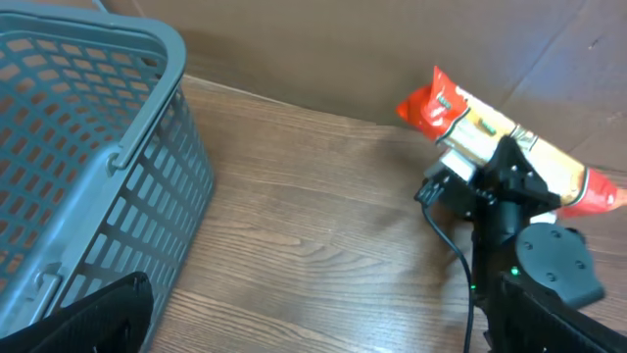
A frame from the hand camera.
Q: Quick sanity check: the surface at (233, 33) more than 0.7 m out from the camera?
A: No
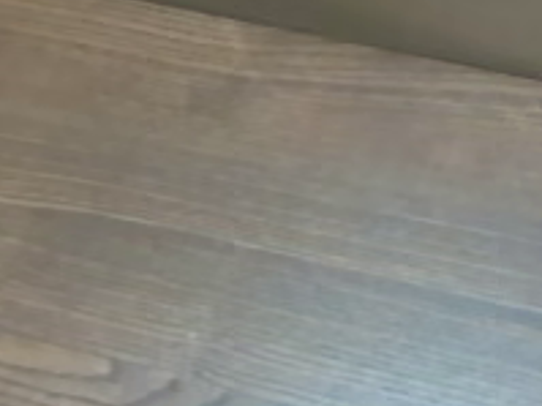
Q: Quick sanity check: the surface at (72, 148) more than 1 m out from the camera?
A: No
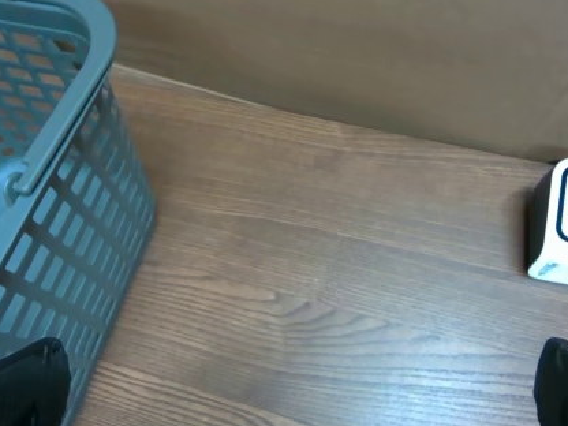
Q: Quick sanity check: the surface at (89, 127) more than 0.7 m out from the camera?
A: No
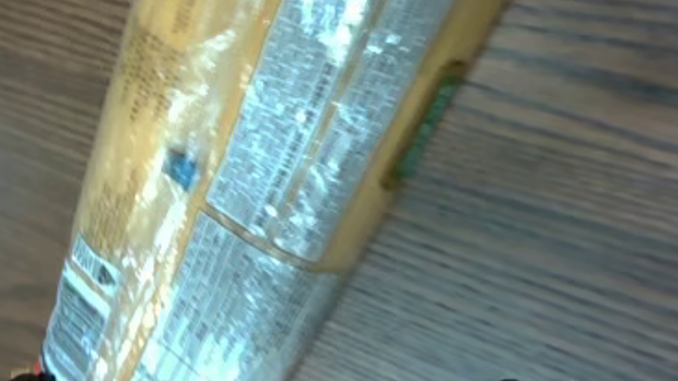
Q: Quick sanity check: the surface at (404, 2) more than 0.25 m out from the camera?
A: No
